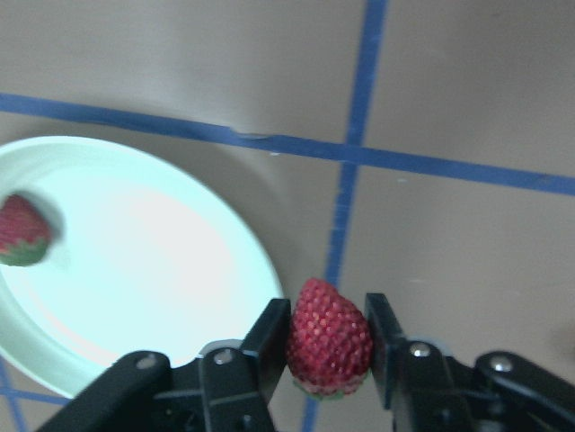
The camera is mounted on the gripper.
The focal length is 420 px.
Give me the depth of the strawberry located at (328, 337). Roughly 5.2 inches.
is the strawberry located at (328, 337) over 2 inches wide No.
